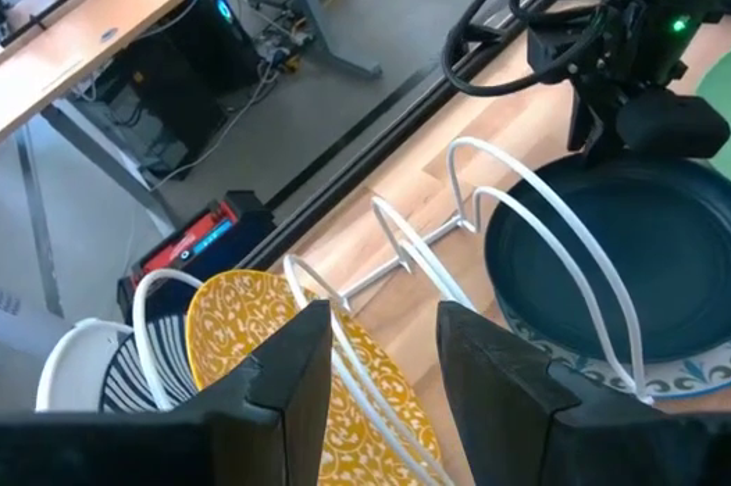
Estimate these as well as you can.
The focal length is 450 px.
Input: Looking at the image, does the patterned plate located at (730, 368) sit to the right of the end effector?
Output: yes
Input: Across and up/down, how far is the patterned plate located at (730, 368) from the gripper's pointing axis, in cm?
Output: 24.4 right / 12.5 down
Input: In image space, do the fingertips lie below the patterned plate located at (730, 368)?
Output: no
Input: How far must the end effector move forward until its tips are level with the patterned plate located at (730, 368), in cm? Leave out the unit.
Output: 15.2
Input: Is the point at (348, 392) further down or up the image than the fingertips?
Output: down
